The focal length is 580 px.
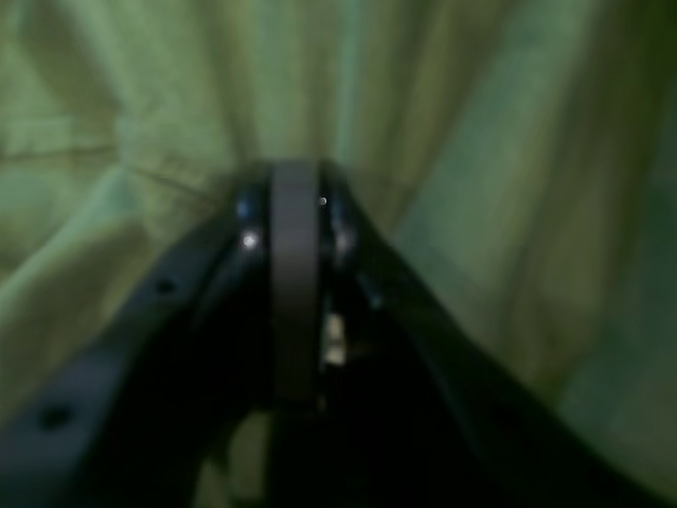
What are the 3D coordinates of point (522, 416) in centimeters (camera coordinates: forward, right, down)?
(6.6, 2.0, 1.8)

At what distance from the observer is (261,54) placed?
0.384 feet

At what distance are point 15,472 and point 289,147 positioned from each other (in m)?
0.079

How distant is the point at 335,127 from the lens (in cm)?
11.8

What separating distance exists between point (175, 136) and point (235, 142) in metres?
0.012

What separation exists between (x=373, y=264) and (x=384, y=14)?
0.181 feet

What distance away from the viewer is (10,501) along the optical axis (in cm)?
5.1

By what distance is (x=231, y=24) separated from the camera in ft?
0.385

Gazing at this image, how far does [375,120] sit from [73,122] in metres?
0.065

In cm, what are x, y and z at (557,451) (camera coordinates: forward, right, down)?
(6.3, 2.2, 2.0)

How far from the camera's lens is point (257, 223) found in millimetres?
99

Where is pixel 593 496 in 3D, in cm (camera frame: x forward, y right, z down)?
(5.8, 2.4, 2.3)

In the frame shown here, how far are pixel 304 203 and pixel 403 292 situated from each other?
0.026 meters

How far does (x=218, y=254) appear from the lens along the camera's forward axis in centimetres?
9.2

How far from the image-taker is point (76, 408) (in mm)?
62

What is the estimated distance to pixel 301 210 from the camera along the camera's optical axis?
3.92 inches

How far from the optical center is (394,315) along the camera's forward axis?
8.0 cm
